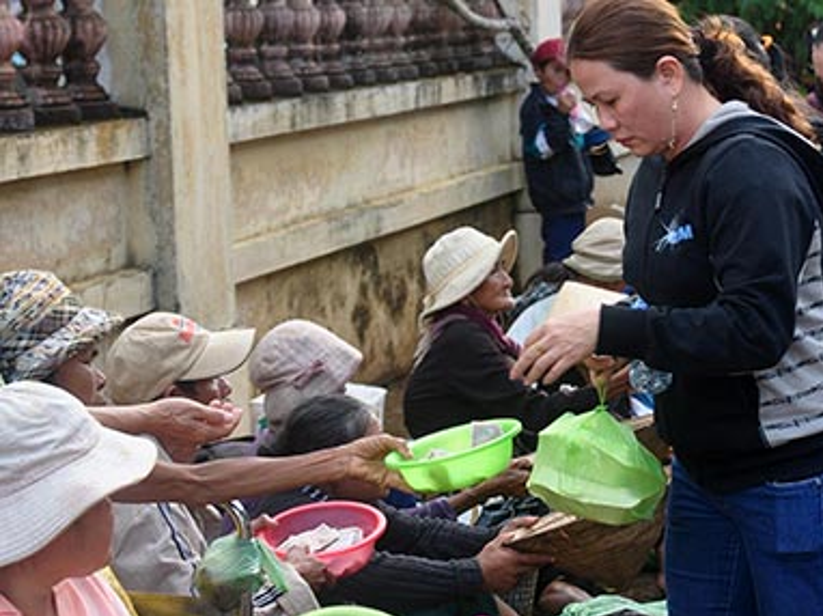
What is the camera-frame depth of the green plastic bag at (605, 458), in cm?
483.6
